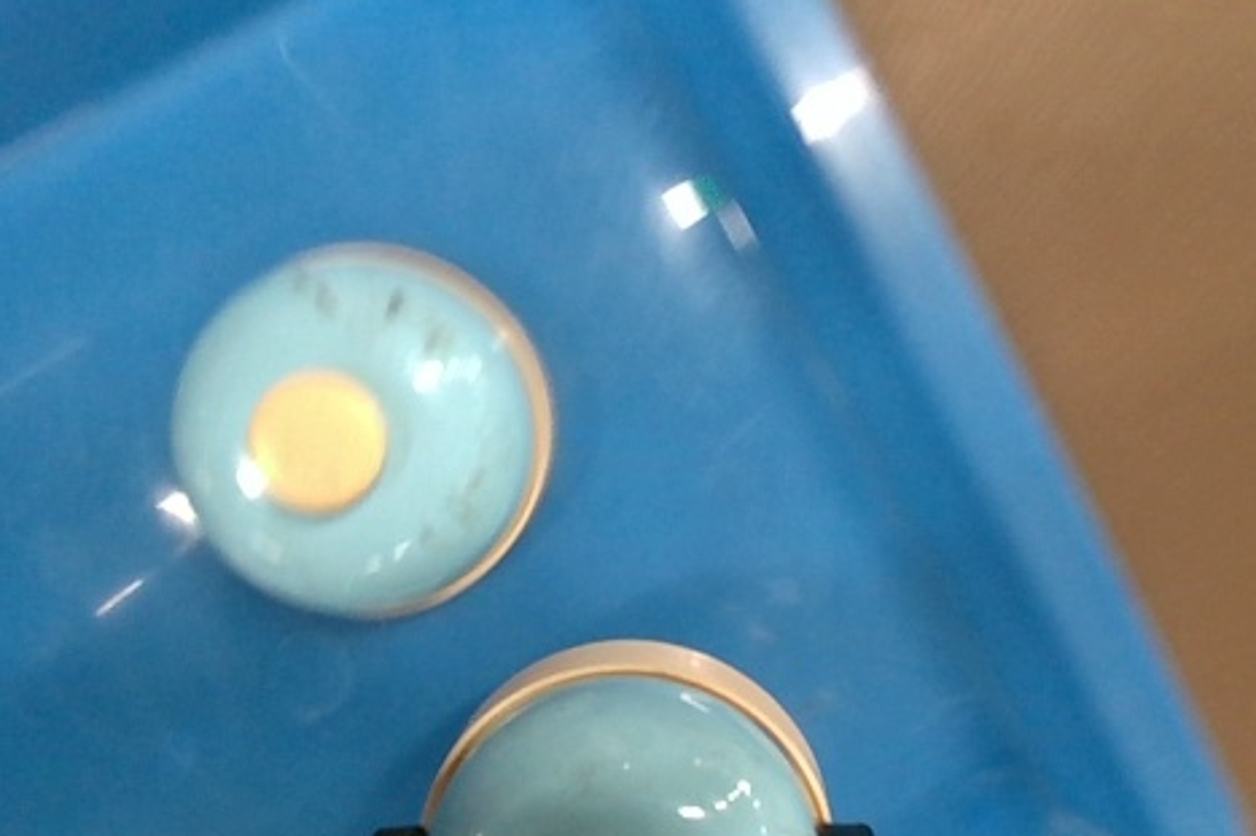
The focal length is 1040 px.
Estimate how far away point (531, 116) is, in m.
0.20
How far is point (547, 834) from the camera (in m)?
0.13
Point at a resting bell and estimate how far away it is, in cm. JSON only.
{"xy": [361, 434], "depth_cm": 15.6}
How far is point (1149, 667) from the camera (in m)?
0.18
